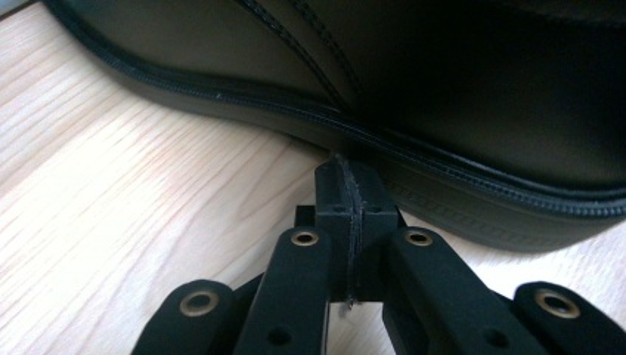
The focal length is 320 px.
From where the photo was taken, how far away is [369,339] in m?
0.091

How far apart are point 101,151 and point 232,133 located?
0.052 meters

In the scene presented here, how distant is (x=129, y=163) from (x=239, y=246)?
0.179 ft

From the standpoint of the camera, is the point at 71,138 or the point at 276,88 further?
the point at 71,138

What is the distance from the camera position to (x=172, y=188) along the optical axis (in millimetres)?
120

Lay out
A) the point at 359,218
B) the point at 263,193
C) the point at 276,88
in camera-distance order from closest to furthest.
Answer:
the point at 359,218
the point at 276,88
the point at 263,193

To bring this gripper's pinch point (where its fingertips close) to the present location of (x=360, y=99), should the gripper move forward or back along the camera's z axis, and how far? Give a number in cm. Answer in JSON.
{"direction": "back", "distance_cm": 3.0}

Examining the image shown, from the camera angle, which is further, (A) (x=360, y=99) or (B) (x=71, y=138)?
(B) (x=71, y=138)

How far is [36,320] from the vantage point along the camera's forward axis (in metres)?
0.100

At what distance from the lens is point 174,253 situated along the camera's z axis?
11.0 cm

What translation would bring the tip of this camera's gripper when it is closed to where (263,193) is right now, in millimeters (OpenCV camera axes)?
(-28, -2, 7)

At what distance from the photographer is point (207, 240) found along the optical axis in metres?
0.112

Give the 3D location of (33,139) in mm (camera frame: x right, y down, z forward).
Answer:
(-110, -15, 125)

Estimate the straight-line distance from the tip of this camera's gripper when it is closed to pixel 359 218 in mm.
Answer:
38

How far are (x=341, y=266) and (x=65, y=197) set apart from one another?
4.11 inches

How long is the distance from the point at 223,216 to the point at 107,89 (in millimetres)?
79

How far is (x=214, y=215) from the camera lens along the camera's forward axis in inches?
4.57

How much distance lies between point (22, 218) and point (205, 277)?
0.069 meters

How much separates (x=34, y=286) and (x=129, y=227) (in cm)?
3.2

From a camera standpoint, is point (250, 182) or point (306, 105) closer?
point (306, 105)

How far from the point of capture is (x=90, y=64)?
0.142 meters

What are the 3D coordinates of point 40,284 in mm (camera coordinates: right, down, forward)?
(-89, 35, 104)

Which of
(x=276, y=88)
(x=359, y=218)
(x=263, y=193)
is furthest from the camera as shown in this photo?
(x=263, y=193)

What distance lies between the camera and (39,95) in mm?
134

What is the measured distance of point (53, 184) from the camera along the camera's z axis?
11.7 centimetres

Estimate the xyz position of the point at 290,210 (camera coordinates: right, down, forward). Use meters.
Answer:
(-0.008, 0.012, 0.118)

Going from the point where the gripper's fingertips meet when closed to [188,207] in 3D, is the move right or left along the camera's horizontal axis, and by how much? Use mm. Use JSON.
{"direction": "left", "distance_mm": 55}
